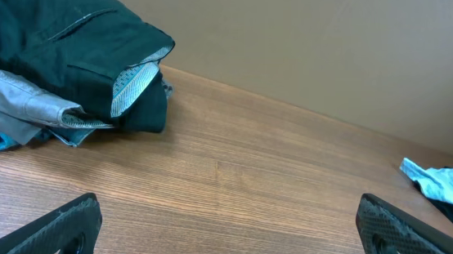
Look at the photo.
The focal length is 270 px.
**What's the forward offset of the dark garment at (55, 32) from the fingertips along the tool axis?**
Approx. 9.6 in.

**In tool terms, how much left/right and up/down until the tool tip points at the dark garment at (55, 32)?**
Left: 8.0 in and up: 0.9 in.

